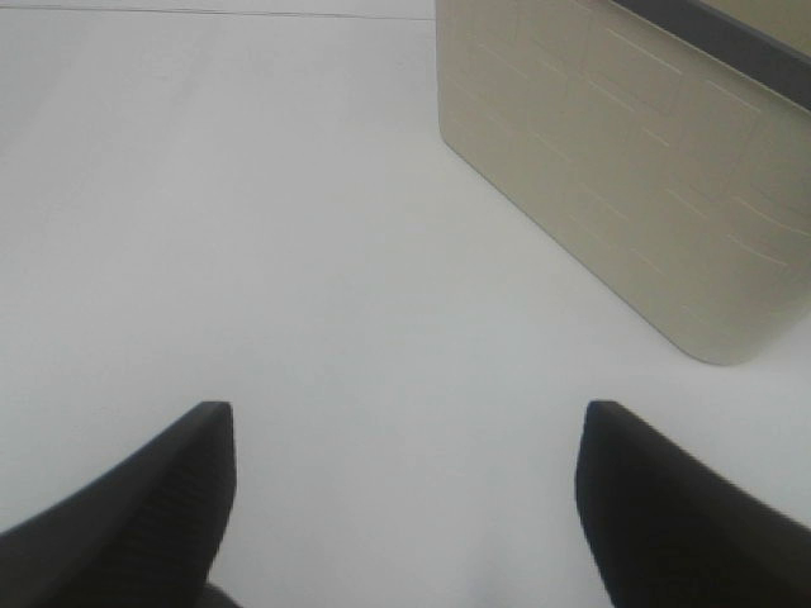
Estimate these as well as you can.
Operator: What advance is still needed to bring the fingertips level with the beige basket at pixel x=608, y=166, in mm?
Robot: Around 278mm forward.
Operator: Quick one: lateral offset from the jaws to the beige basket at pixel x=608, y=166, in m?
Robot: For the beige basket at pixel x=608, y=166: 0.13m to the right.
